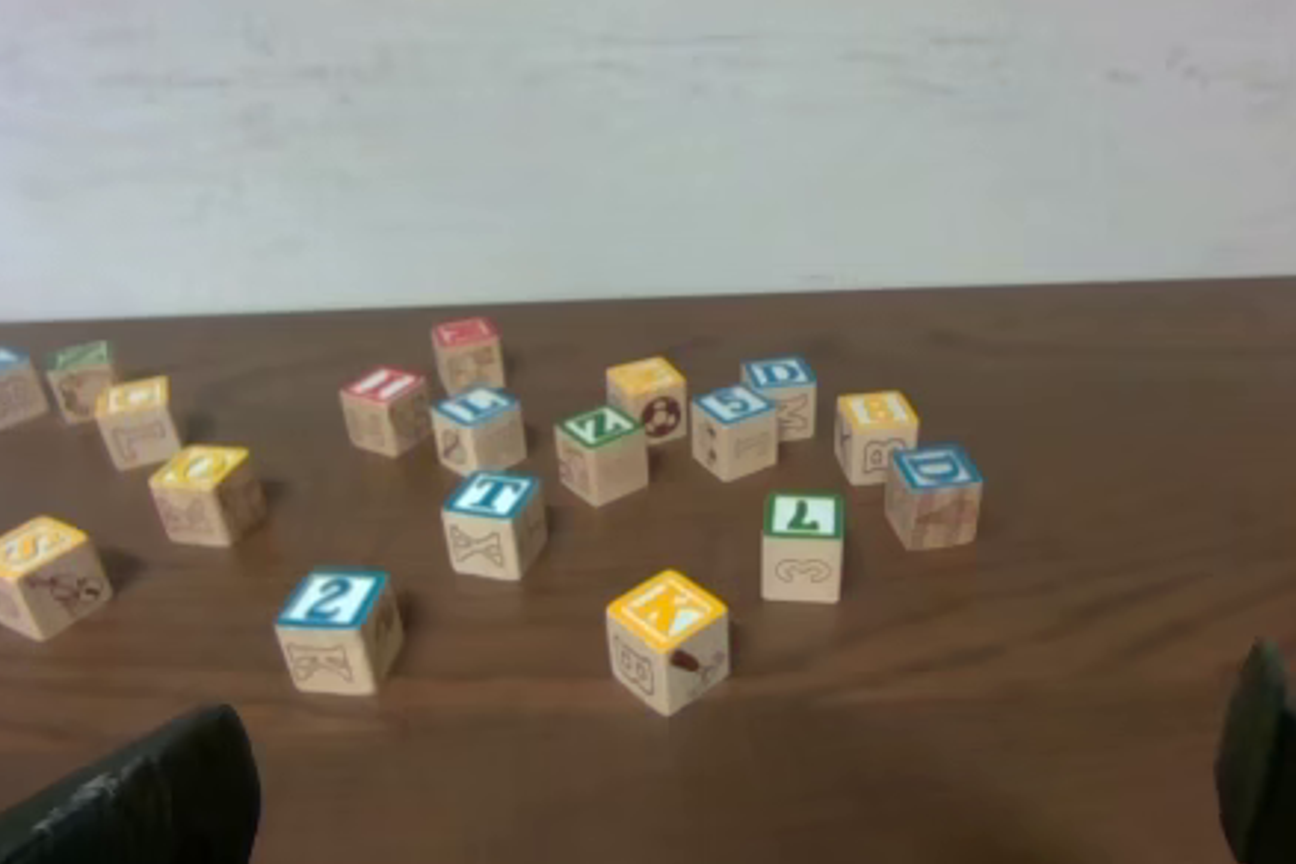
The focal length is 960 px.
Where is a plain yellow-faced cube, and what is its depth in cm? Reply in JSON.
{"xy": [39, 575], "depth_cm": 34.2}
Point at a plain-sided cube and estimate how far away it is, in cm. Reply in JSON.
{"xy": [670, 664], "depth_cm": 30.6}
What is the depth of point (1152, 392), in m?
0.506
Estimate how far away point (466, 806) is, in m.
0.289
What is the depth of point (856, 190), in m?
0.596
